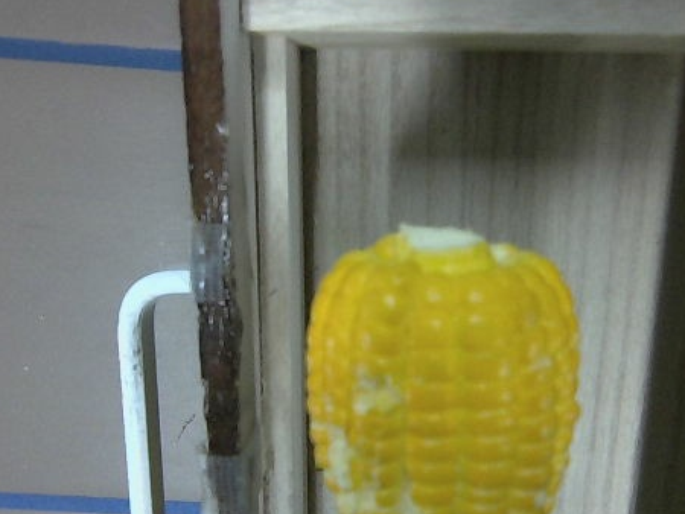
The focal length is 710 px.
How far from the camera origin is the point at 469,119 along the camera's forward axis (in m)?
0.234

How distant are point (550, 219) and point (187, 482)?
25.6cm

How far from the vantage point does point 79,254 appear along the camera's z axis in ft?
1.205

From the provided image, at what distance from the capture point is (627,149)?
0.234 m

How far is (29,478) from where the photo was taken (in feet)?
1.280

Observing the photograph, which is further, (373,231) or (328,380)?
(373,231)

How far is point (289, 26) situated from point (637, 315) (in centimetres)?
15.5

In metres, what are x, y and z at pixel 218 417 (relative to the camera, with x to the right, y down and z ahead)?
(-0.032, 0.041, 0.181)

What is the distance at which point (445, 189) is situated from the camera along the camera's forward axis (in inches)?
9.40

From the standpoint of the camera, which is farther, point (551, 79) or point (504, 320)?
point (551, 79)

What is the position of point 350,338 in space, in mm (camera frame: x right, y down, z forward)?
(1, 13, 115)

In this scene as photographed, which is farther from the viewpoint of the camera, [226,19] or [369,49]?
[369,49]

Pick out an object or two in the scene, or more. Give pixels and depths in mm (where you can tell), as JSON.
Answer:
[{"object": "white handle", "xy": [139, 431]}, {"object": "tray", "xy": [618, 218], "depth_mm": 239}, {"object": "corn", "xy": [440, 415], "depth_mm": 111}]

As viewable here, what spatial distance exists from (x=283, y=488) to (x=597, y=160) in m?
0.149

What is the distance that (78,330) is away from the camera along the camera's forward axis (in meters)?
0.375

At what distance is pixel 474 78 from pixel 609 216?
0.218 feet

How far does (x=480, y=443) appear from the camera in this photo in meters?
0.112

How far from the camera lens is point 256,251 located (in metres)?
0.201
